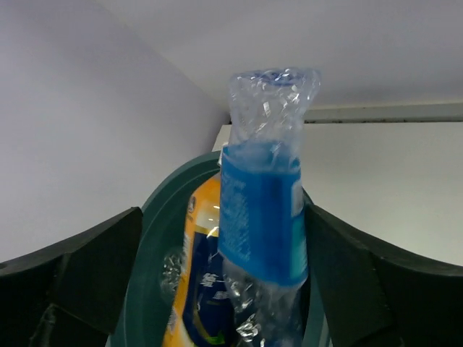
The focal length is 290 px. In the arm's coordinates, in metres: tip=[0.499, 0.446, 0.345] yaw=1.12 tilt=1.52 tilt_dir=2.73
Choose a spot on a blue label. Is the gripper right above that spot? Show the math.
Blue label: pixel (264, 217)
Going straight down, the gripper lands at: (228, 215)
Error right in the image: about 0.022 m
Error up in the image: about -0.008 m
Image right, in the arm's axes = (cos(yaw), sin(yaw)) = (cos(1.12), sin(1.12)) = (0.436, 0.900)
Image up, in the arm's axes = (-sin(yaw), cos(yaw)) = (-0.900, 0.436)
Move = error right * image right + error up * image up = 0.022 * (0.436, 0.900) + (-0.008) * (-0.900, 0.436) = (0.017, 0.016) m
Target = tip + move = (0.499, 0.446) + (0.017, 0.016) = (0.516, 0.462) m
Distance to move = sqrt(0.017^2 + 0.016^2) = 0.023 m
Lined up (within 0.02 m)? 0.023 >= 0.02, so no
